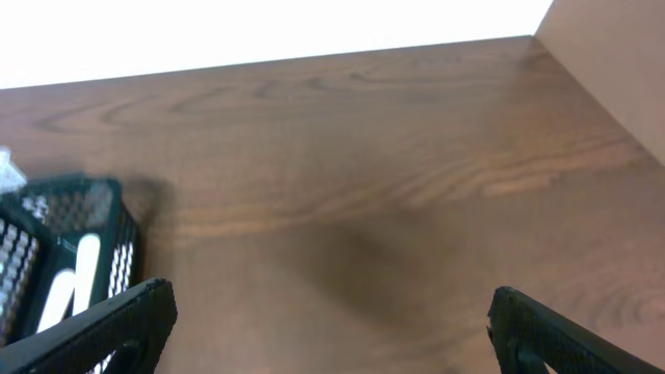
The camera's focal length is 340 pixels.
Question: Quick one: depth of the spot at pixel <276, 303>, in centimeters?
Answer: 35.7 cm

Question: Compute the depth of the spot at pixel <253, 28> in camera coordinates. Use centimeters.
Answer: 55.2 cm

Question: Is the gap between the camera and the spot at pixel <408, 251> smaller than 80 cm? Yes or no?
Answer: yes

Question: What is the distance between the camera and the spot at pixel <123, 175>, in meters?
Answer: 0.456 m

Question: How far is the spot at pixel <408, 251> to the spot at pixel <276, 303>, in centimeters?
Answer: 16.0 cm

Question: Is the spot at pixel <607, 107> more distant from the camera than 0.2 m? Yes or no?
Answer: yes

